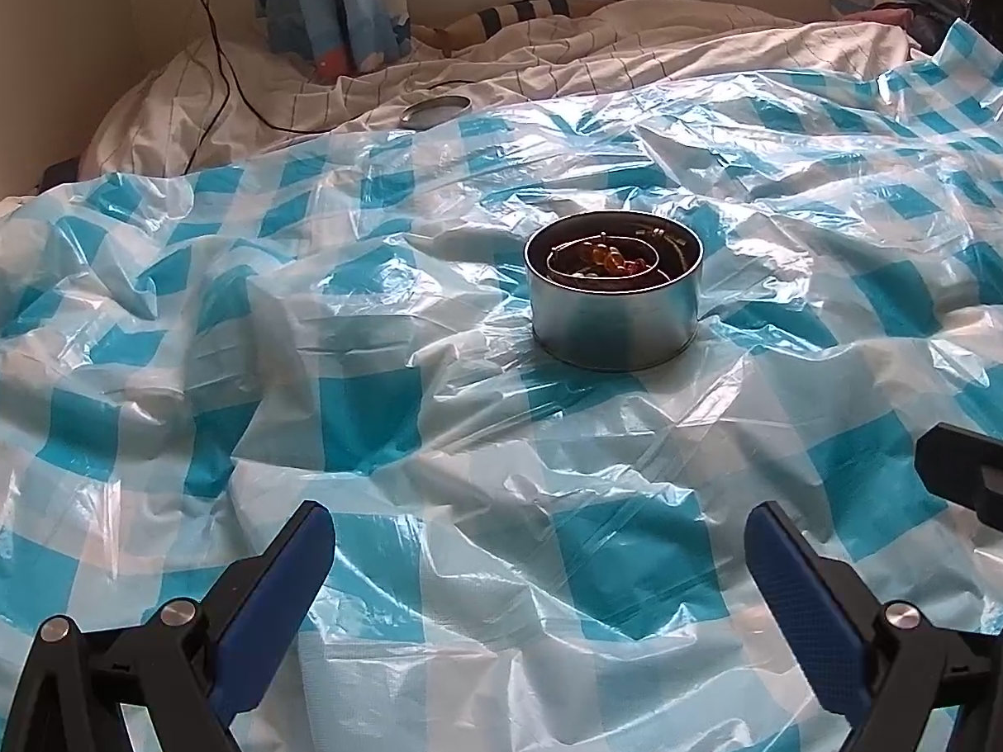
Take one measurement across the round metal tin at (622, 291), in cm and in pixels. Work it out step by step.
Actual size ≈ 8.8 cm
Endpoints: (530, 291), (698, 291)
Size in the image = 698 - 530 = 168 px
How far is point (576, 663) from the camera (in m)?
0.148
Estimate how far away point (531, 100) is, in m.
0.652
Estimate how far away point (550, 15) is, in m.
0.855
